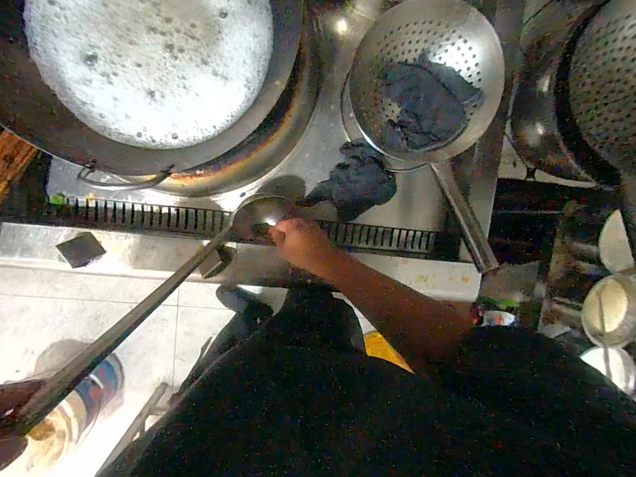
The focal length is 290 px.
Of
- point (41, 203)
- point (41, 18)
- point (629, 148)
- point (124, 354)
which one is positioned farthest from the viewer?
point (124, 354)

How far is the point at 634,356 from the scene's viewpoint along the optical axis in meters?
0.533

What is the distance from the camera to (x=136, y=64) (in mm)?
397

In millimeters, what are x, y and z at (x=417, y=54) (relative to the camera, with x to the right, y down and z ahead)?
(180, -335, 524)

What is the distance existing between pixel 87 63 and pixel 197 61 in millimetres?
141

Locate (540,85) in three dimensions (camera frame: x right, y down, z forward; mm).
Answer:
(382, -262, 494)

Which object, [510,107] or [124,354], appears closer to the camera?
[510,107]

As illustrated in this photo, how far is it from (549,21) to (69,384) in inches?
33.38

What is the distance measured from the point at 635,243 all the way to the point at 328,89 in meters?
0.684

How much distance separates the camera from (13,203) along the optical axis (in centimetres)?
47.2

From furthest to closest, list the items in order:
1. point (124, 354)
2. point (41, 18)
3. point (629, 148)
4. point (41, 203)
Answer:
point (124, 354)
point (41, 203)
point (629, 148)
point (41, 18)

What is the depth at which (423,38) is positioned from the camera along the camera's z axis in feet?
1.663

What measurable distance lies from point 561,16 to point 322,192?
1.618ft

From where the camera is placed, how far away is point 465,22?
478mm

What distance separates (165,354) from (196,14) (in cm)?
129.4

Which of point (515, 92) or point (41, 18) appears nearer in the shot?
point (41, 18)

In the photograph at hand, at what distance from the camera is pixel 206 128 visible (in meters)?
0.417

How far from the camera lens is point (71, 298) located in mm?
1226

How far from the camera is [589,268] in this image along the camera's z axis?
519 mm

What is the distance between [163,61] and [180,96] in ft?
0.166

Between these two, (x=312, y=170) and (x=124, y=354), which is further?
(x=124, y=354)

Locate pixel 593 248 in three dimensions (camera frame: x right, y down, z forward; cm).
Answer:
(49.0, 1.7, 51.4)

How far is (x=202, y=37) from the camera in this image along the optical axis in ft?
1.321
